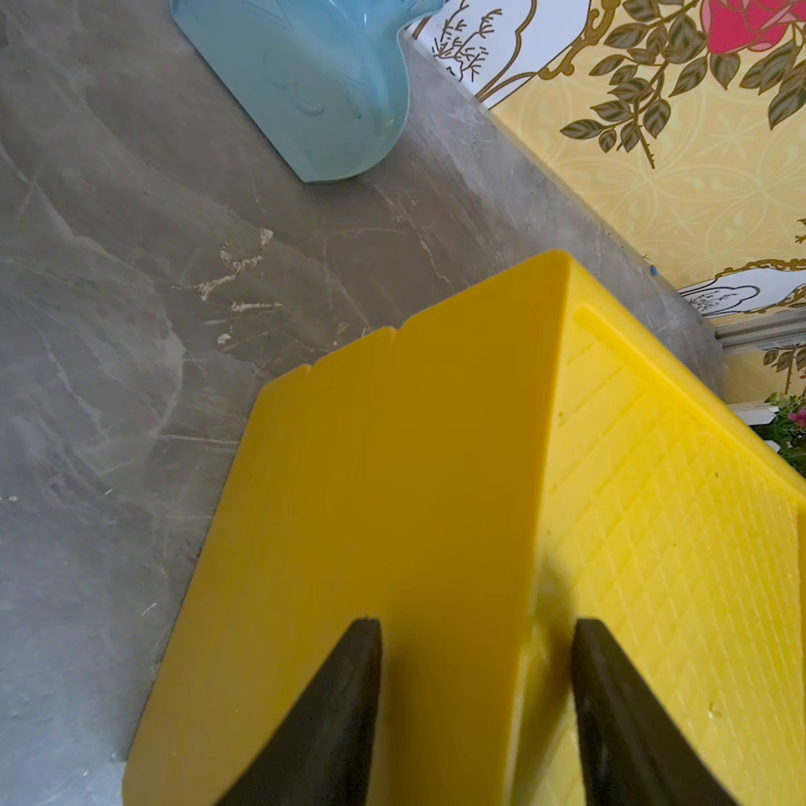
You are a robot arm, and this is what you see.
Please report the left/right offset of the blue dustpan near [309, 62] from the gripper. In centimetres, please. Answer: 10.7 cm to the left
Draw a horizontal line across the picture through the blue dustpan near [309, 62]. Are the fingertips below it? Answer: yes
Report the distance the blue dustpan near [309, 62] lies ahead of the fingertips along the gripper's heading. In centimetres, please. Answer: around 30.5 cm
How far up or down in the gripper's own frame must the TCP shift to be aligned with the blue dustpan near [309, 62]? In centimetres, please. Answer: 13.7 cm up
